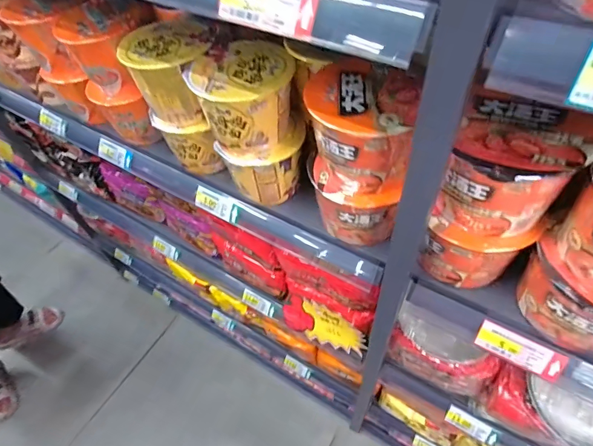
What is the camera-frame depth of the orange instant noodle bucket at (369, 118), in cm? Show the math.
Edge pixels: (356, 59), (356, 194)
Physical size parallel to the image plane ≈ 16.3 cm
Size in the image = 194 - 59 = 135 px
Focal length ≈ 390 px
Depth = focal length * physical size / size in the image = 390 * 16.3 / 135 = 47.1 cm
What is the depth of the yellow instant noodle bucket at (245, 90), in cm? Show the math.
Edge pixels: (238, 39), (238, 154)
Physical size parallel to the image plane ≈ 15.4 cm
Size in the image = 154 - 39 = 115 px
Depth = focal length * physical size / size in the image = 390 * 15.4 / 115 = 52.2 cm
